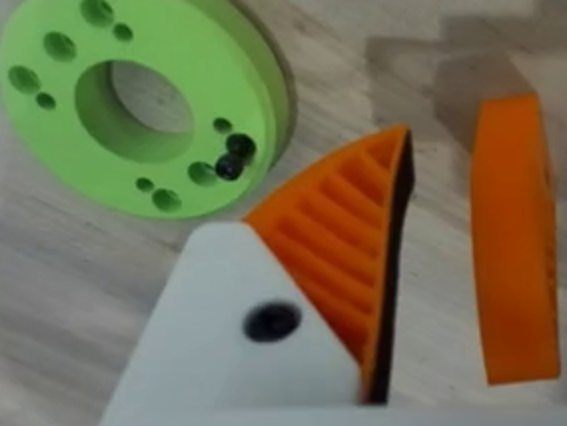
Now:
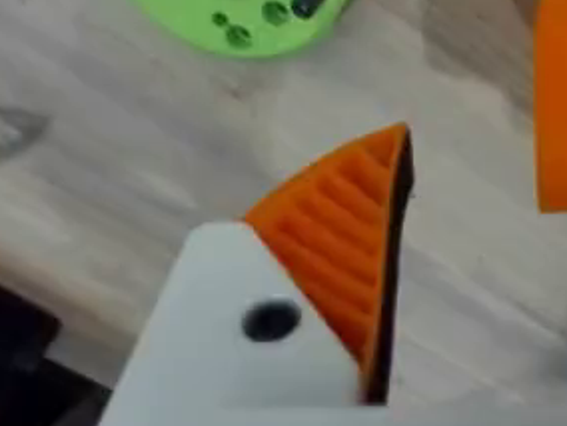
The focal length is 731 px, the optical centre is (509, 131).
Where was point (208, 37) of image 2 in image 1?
[134, 202]
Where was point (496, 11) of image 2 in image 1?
[434, 143]
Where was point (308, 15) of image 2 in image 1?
[235, 175]
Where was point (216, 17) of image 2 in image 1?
[140, 182]
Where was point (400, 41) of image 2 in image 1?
hidden
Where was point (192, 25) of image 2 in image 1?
[115, 192]
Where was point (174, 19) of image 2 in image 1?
[97, 188]
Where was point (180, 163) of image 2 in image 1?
[125, 320]
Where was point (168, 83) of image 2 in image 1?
[103, 243]
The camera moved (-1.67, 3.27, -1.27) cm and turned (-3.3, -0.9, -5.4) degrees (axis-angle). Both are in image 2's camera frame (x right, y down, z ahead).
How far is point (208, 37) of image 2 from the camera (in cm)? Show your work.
Match in image 1: (134, 202)
Lens distortion: small
With the camera's turn undone = (134, 202) rotated by (3.3, 0.9, 5.4) degrees = (146, 125)
Disparity in y = 125 - 37 = 88 px
Pixels from centre = 125 - 131 = -6 px
Depth = (focal length · move down - pixels from centre · move ahead) / disparity = (731 · 3.27 - (-6) · (-1.27)) / 88 = (2390.37 - 7.62) / 88 = 2382.75 / 88 = 27.1 cm
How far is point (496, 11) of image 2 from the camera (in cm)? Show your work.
Match in image 1: (434, 143)
Lens distortion: small
With the camera's turn undone = (434, 143) rotated by (3.3, 0.9, 5.4) degrees = (447, 94)
Disparity in y = 94 - 11 = 83 px
Pixels from centre = 94 - 131 = -37 px
Depth = (focal length · move down - pixels from centre · move ahead) / disparity = (731 · 3.27 - (-37) · (-1.27)) / 83 = (2390.37 - 46.99) / 83 = 2343.38 / 83 = 28.2 cm
